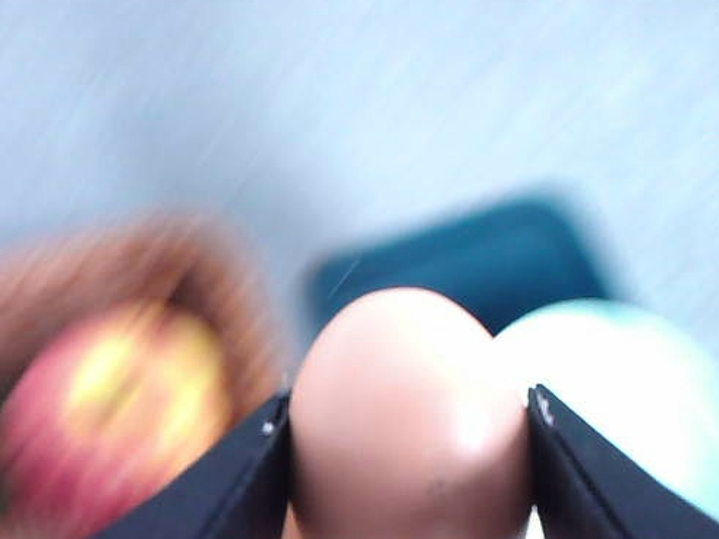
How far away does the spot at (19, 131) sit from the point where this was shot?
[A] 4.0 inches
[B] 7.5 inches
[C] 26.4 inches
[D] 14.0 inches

[D] 14.0 inches

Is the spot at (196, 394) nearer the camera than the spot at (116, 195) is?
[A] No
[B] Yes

[B] Yes

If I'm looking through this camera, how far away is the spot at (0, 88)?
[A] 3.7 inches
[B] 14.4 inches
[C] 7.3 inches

[B] 14.4 inches

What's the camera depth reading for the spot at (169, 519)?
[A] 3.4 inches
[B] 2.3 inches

[A] 3.4 inches

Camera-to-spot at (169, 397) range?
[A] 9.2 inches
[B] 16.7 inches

[A] 9.2 inches

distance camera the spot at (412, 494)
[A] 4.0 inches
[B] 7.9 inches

[A] 4.0 inches

